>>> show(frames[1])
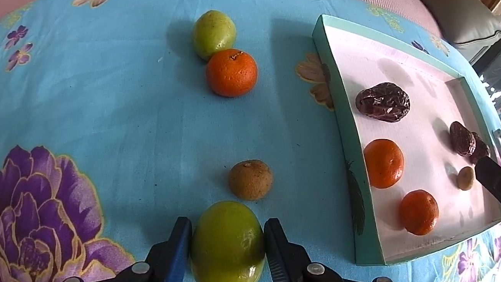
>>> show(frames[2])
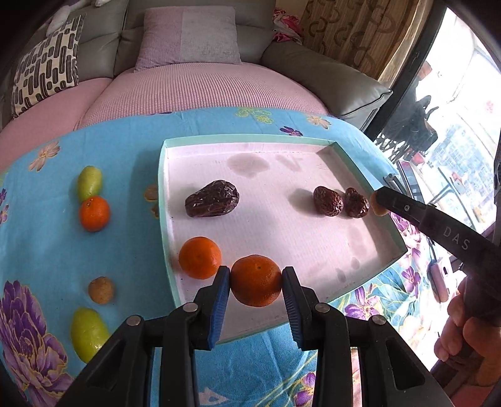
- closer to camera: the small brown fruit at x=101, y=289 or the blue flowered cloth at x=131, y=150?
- the small brown fruit
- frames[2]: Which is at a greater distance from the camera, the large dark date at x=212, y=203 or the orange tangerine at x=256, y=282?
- the large dark date
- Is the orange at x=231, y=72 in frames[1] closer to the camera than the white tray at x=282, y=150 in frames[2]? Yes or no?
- yes
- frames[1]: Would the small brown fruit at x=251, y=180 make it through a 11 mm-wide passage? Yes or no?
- no
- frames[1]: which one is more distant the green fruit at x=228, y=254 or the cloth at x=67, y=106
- the cloth
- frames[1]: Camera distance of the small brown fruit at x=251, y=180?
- 132 mm
